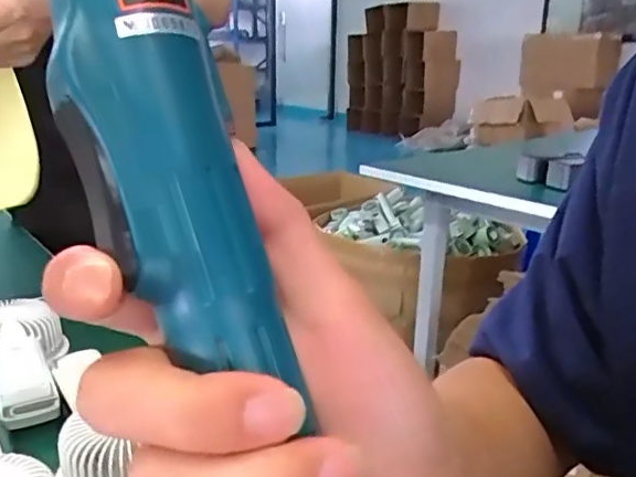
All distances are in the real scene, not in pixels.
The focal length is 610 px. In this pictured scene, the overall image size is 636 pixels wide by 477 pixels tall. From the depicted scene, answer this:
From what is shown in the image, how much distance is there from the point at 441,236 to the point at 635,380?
3.582 feet

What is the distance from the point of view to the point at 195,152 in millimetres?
157

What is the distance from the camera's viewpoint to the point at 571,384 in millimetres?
336

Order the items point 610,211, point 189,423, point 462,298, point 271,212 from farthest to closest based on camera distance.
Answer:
point 462,298, point 610,211, point 271,212, point 189,423

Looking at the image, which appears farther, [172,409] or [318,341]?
[318,341]

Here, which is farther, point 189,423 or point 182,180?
point 182,180

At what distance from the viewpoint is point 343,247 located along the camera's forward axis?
66.44 inches

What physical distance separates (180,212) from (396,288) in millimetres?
1592

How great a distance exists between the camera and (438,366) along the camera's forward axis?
54.88 inches

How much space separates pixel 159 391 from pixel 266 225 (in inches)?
2.32

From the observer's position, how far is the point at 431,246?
1367 millimetres

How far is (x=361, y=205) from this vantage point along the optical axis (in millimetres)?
2115

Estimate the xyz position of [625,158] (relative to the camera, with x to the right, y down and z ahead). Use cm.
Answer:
(14.3, -3.7, 29.1)

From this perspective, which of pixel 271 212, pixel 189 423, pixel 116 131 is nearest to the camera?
pixel 189 423

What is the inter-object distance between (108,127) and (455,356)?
126.1cm

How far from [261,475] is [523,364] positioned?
25.5 cm

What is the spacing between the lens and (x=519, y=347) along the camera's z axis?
35.7 centimetres

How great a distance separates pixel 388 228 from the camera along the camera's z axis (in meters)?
2.05

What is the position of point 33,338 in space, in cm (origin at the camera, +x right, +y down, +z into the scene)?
(-23.7, 8.3, 50.1)

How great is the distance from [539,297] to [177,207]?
24.9cm

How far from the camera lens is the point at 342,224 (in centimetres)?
202.5

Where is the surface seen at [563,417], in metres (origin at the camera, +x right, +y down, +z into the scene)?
(0.137, 0.100, 0.343)

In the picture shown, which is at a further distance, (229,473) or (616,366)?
(616,366)
